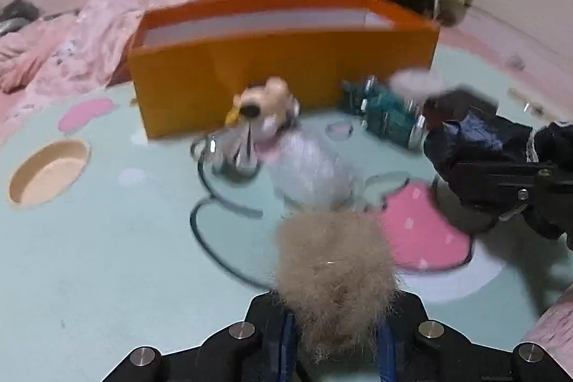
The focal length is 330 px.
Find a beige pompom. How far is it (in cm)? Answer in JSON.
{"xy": [336, 268], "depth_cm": 9.5}
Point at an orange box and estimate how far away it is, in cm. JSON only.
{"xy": [194, 55], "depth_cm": 17.7}
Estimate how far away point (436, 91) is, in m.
0.241
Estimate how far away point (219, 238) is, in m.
0.150
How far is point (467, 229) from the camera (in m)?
0.168
